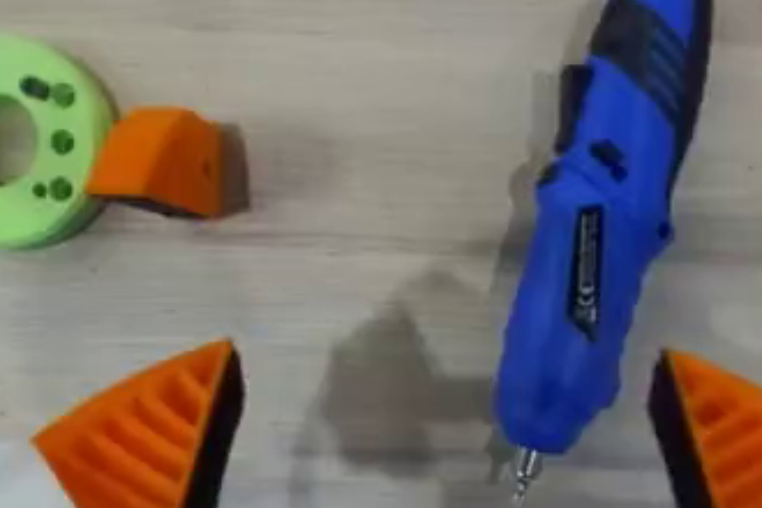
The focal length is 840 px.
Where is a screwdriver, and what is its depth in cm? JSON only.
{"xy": [633, 91], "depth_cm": 31.7}
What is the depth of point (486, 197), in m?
0.358
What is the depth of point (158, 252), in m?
0.364
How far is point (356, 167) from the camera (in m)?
0.360
